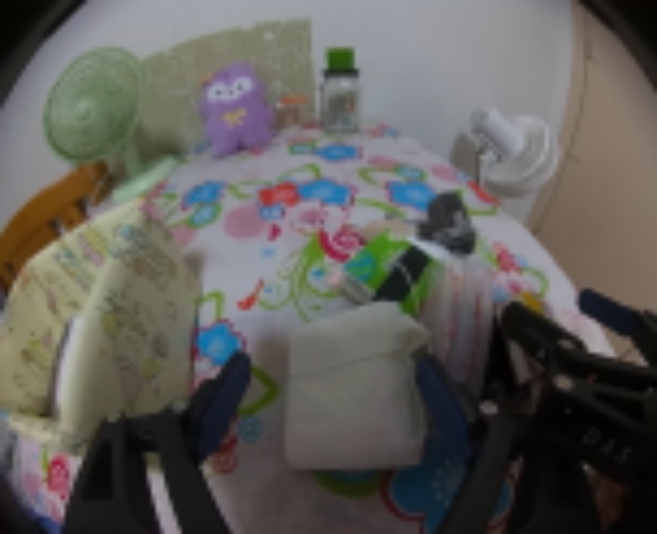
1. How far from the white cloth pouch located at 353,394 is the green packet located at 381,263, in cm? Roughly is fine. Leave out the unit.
9
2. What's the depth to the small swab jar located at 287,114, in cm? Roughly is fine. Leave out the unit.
43
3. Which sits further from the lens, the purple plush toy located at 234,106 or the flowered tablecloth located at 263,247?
purple plush toy
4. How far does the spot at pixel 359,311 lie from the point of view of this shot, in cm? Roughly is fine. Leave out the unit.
14
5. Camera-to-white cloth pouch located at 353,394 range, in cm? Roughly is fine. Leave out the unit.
11
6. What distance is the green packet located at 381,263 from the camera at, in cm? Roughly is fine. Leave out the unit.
16
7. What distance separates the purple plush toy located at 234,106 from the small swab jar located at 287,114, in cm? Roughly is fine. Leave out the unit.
12
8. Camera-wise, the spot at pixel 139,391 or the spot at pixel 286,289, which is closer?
spot at pixel 139,391
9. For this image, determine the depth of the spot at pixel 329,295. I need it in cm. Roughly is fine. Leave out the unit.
19
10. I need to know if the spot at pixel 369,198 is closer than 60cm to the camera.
Yes
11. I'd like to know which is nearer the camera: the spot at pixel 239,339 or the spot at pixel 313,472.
spot at pixel 313,472
